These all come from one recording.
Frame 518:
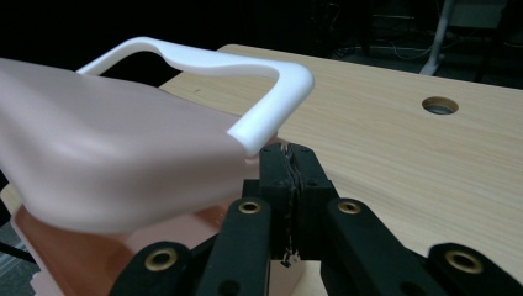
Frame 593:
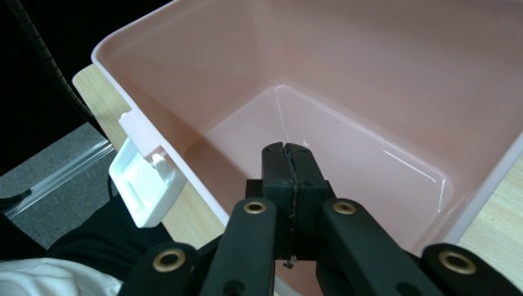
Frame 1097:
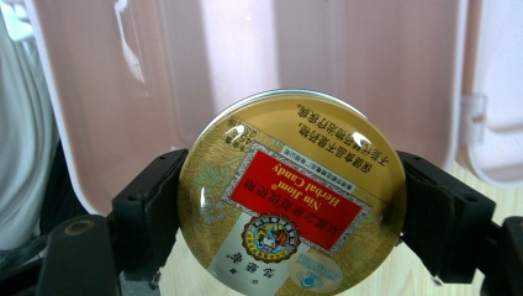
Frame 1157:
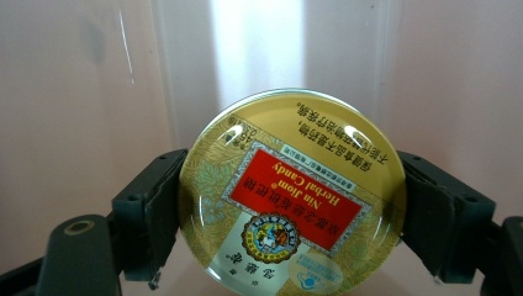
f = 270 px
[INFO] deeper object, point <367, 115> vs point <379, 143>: point <367, 115>
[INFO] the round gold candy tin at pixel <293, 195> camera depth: 6.9 centimetres
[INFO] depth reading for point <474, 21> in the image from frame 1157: 16.5 centimetres
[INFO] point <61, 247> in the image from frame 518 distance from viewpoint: 25.7 centimetres
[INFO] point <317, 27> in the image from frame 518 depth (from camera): 182.1 centimetres
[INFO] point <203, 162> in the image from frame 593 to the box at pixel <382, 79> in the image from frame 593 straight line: 17.3 centimetres
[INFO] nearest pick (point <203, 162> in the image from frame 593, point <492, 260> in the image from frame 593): point <492, 260> in the image from frame 593
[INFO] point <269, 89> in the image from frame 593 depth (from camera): 30.5 centimetres
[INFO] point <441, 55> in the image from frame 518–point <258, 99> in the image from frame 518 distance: 159.4 centimetres
